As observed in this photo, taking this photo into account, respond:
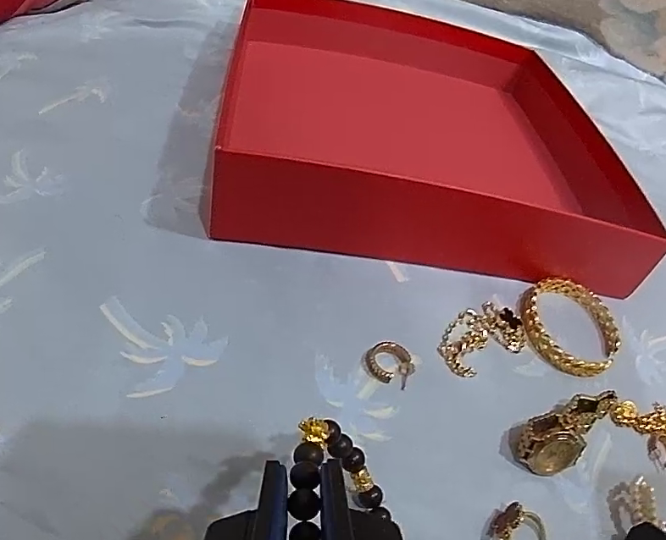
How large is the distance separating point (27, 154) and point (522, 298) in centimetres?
27.3

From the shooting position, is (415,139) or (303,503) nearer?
(303,503)

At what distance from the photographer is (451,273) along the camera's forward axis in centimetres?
25.2

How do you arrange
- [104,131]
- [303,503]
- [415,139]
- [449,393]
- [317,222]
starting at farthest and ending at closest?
1. [415,139]
2. [104,131]
3. [317,222]
4. [449,393]
5. [303,503]

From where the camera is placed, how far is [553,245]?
243 mm

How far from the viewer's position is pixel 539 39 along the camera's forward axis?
498 mm

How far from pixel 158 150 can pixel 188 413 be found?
0.16m

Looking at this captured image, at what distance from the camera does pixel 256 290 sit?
0.708 ft

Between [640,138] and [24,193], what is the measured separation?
1.678 feet

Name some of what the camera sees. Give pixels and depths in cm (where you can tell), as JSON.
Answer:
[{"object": "empty red box", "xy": [420, 129], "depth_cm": 34.4}, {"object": "dark bead bracelet", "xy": [305, 534]}]

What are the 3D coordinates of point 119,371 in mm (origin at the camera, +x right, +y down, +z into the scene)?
(-77, 35, 175)

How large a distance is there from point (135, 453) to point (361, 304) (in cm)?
11.3

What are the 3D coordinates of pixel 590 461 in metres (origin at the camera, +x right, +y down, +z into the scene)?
(0.112, 0.078, 0.194)

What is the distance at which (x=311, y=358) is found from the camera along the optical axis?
0.652 ft

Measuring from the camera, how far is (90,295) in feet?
0.63

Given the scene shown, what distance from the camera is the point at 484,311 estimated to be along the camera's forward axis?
0.24 meters

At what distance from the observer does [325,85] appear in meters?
0.36
